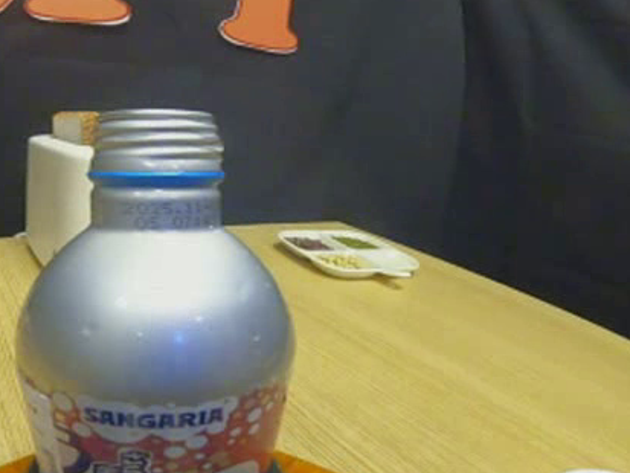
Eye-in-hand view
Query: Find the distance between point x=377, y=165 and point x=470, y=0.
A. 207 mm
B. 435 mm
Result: B. 435 mm
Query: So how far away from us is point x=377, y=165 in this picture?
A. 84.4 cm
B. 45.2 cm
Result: A. 84.4 cm
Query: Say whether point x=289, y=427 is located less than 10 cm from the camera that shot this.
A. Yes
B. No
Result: B. No
